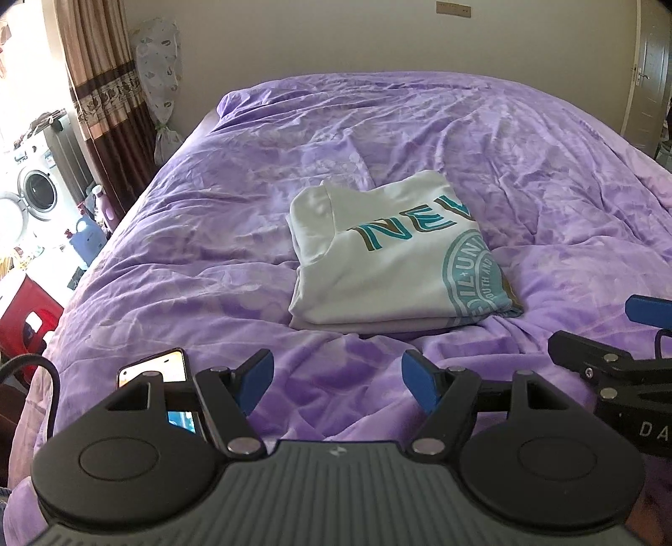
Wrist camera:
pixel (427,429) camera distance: 2.6 inches
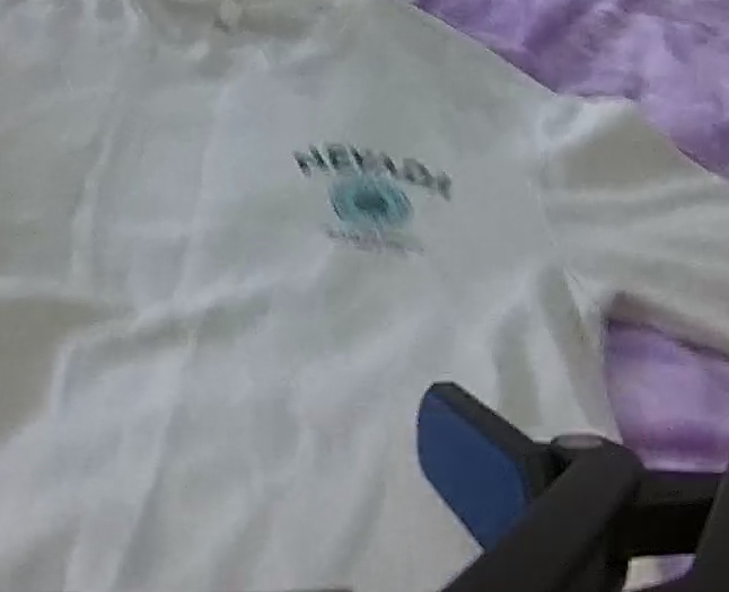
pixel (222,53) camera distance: 22.1 inches
